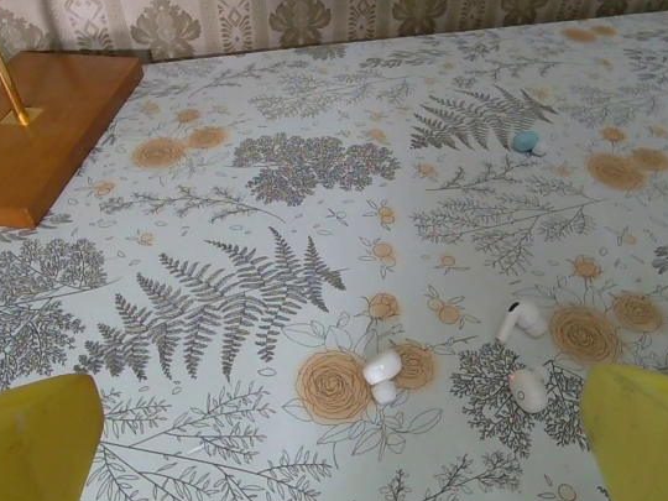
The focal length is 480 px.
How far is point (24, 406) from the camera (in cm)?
7.3
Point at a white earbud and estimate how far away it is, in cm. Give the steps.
Position in the image: (526, 382)
Endpoints: (525, 369), (531, 412)
Size in the image = √((531 - 525)² + (412 - 369)²) = 43 px
Real size ≈ 2.1 cm
Depth = focal length · real size / size in the image = 480 · 2.1 / 43 = 23.4 cm
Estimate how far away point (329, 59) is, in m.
0.510
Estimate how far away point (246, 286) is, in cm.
29.5
